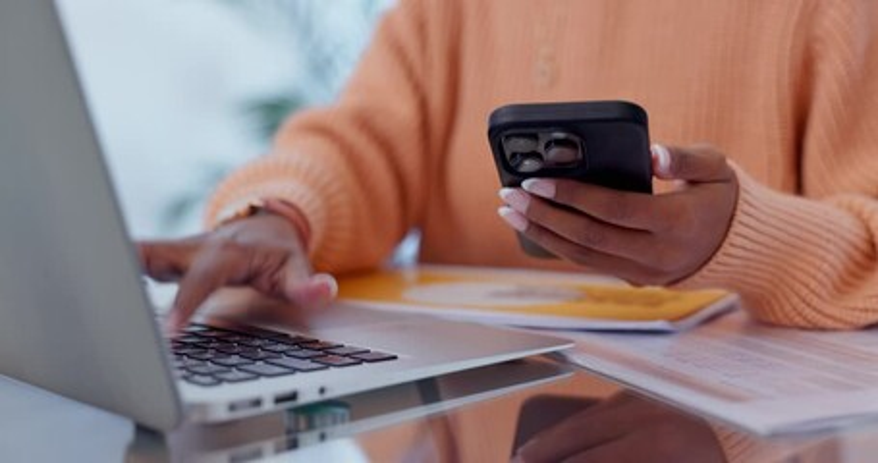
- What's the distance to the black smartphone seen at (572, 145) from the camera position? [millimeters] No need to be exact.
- Approx. 910 mm
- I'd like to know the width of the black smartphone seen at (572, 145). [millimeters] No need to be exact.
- Approx. 83 mm
